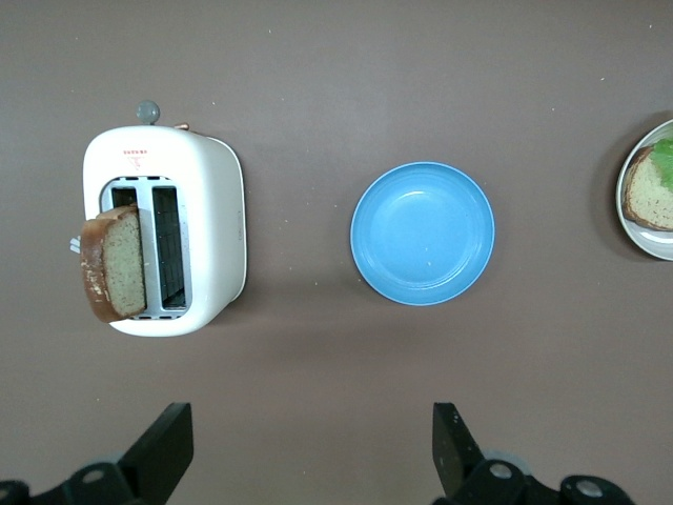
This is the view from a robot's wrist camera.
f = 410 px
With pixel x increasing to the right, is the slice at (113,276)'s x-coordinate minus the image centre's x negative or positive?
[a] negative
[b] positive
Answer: a
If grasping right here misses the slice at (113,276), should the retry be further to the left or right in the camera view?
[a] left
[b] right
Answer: a
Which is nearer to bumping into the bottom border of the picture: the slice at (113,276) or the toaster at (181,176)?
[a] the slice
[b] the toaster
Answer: a
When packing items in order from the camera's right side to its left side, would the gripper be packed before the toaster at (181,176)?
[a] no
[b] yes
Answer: b
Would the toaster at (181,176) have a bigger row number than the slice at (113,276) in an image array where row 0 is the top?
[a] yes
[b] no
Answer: b
